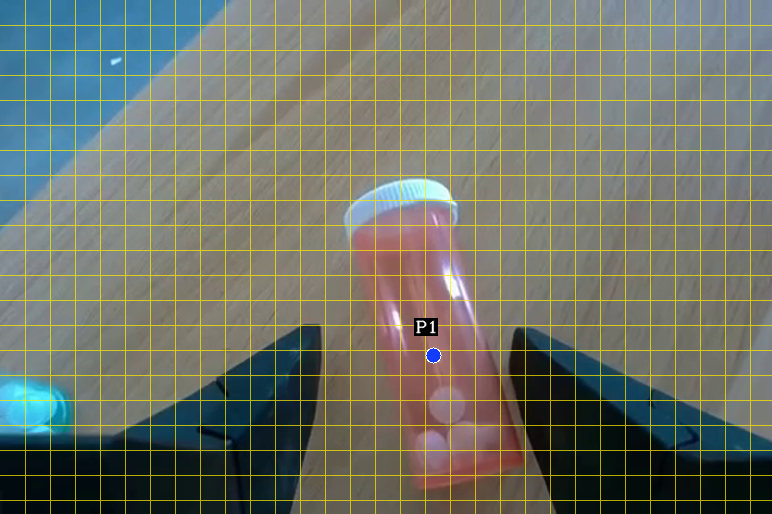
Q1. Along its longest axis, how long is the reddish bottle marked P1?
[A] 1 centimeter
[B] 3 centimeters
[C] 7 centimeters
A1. C

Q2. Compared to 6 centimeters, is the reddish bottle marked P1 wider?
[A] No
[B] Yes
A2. A

